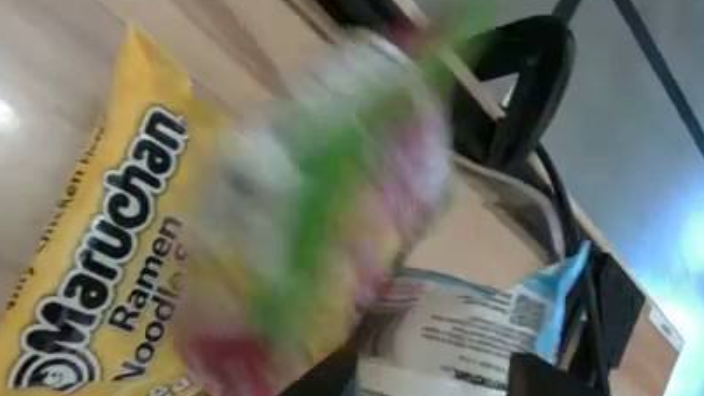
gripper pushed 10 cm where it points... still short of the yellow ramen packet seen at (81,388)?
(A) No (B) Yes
A
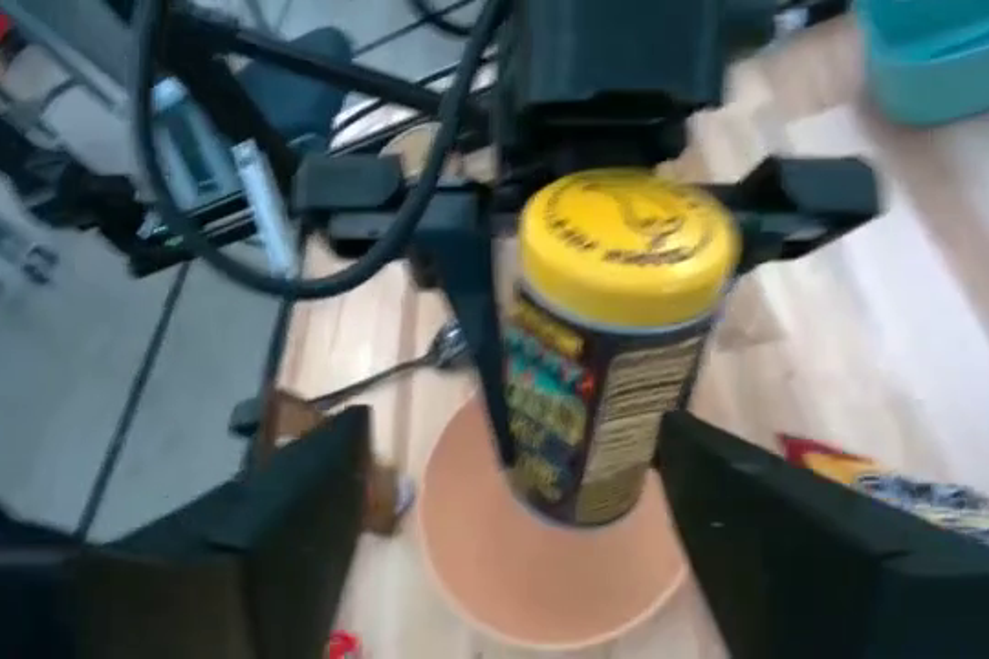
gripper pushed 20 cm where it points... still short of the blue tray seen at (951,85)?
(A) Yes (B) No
A
